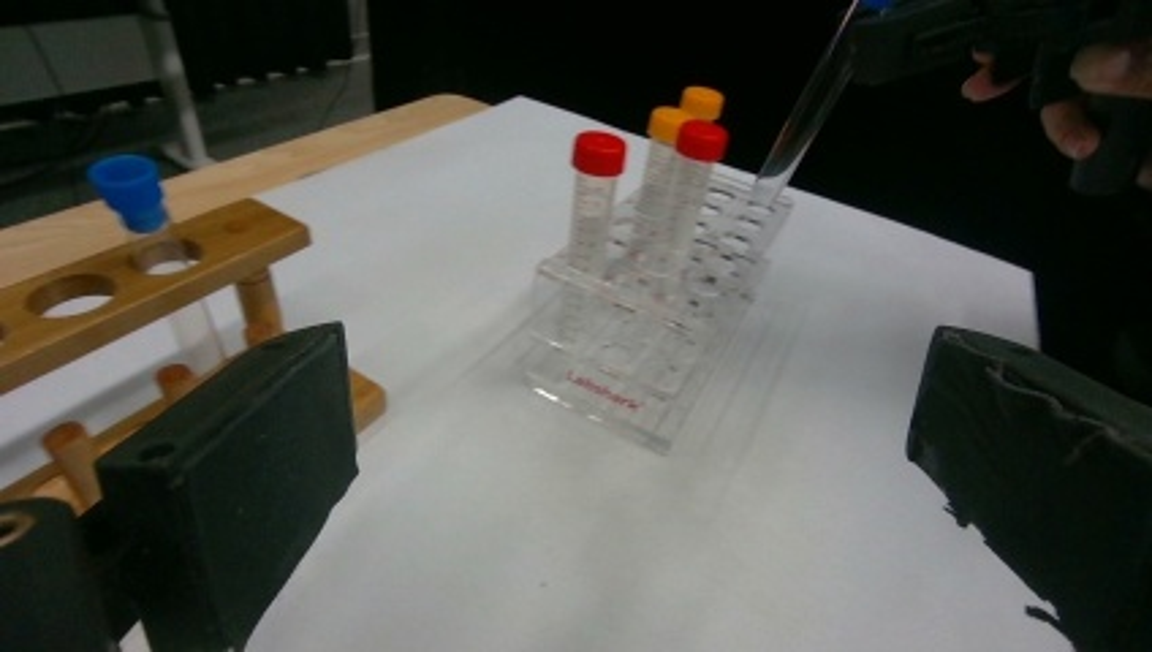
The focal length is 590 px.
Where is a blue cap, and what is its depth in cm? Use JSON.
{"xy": [120, 175], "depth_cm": 17.4}
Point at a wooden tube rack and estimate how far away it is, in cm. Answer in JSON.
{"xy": [243, 237], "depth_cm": 21.8}
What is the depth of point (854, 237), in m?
0.475
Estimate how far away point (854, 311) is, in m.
0.391
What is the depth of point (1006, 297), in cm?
43.2
